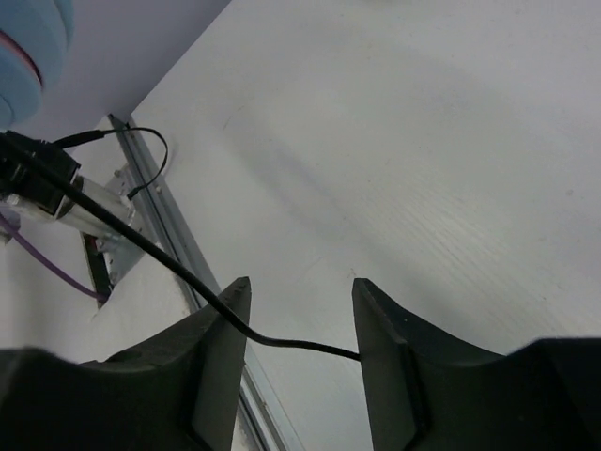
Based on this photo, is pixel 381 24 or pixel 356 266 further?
pixel 381 24

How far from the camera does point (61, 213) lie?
44.0cm

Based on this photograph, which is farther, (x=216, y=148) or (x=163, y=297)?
(x=216, y=148)

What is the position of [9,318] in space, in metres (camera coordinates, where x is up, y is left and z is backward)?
(-0.146, 0.474, -0.586)

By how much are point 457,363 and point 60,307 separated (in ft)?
1.966

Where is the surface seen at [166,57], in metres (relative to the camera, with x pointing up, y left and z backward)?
(0.321, 0.261, -0.690)

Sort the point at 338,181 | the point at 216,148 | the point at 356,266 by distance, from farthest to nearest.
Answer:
1. the point at 216,148
2. the point at 338,181
3. the point at 356,266

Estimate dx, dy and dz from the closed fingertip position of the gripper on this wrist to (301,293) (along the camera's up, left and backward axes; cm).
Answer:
(-3.5, 0.1, -18.2)

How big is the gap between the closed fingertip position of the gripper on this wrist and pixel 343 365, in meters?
0.163

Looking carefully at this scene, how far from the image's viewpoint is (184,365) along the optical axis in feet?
0.224

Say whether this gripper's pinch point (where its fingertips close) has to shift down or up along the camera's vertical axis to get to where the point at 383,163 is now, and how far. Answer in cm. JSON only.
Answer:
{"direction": "up", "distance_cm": 8.4}

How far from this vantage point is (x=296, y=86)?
17.95 inches

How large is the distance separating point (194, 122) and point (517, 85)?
1.372ft

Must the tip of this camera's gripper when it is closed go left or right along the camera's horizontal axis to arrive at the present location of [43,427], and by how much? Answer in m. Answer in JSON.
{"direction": "left", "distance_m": 0.024}

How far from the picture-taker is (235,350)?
0.115m

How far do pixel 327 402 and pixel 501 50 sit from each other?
13.23 inches

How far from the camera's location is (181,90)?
60.5 centimetres

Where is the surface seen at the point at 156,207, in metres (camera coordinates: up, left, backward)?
(0.029, 0.204, -0.506)

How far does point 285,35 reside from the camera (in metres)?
0.514

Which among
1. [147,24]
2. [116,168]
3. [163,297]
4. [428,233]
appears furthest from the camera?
[147,24]

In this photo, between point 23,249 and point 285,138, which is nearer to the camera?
point 285,138

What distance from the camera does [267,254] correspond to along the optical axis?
37.1cm

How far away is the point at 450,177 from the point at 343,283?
12.5 centimetres

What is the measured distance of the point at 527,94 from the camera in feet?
0.977

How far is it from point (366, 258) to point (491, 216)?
101 millimetres

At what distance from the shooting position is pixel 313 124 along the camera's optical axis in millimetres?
413

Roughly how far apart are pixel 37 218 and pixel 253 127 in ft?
0.920
